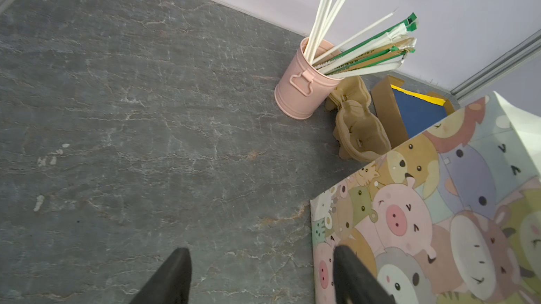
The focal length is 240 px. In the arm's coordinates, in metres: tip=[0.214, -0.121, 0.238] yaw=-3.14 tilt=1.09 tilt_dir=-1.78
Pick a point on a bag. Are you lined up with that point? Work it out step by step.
Bag: at (462, 230)
Spot straight below the gripper: (180, 286)
Gap right in the picture ≈ 0.180 m
Gap up in the picture ≈ 0.029 m
Picture right, in the arm's axes = (cos(yaw), sin(yaw)) = (cos(-3.14), sin(-3.14)) = (-1.000, -0.002)
Picture up, in the arm's axes = (-sin(yaw), cos(yaw)) = (0.002, -1.000)
Move = gap right * picture right + gap up * picture up = 0.180 * (-1.000, -0.002) + 0.029 * (0.002, -1.000) = (-0.180, -0.029) m
Target = tip + move = (0.214, -0.121) + (-0.180, -0.029) = (0.034, -0.150) m
Length of the move = sqrt((-0.180)^2 + (-0.029)^2) = 0.182 m
Lined up (within 0.02 m)? 0.182 >= 0.02, so no
